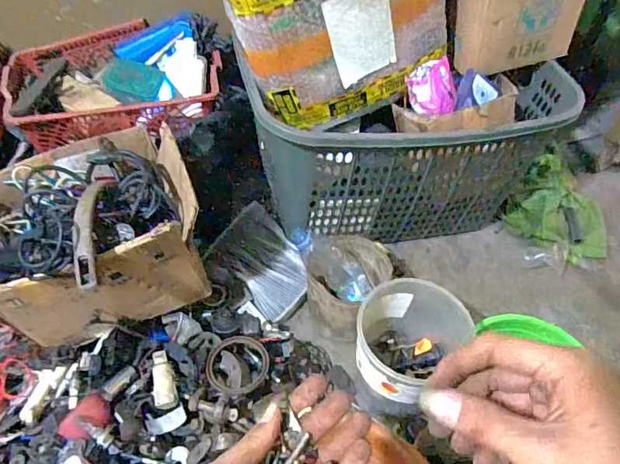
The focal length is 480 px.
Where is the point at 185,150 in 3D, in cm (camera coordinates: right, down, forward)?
(-21.7, -14.1, 83.3)

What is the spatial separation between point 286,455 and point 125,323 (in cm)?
52.0

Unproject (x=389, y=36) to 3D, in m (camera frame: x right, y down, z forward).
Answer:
(0.123, -0.304, 0.743)

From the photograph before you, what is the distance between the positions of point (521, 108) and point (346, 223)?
0.41 meters

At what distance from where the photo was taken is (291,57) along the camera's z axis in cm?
72.3

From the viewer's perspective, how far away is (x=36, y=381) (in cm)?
71.2

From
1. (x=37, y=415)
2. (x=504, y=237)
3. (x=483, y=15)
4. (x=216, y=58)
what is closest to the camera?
(x=37, y=415)

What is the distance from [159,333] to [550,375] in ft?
2.11

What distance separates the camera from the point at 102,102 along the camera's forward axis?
83.5 centimetres

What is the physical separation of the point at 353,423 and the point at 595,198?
41.63 inches

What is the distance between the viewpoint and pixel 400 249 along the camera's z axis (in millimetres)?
996

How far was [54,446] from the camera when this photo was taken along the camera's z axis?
0.66 metres

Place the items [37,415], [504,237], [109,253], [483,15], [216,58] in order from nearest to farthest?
1. [109,253]
2. [37,415]
3. [483,15]
4. [216,58]
5. [504,237]

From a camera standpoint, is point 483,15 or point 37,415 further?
point 483,15

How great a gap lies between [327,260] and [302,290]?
0.247ft

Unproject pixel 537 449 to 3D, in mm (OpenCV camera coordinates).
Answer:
(109, 105, 231)

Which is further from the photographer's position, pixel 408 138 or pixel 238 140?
pixel 238 140

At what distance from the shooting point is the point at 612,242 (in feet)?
3.35

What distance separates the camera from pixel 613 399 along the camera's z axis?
235mm

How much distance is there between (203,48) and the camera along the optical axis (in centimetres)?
87.5

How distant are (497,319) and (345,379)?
10.71 inches

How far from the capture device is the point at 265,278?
90.3cm

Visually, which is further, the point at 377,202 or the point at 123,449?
the point at 377,202
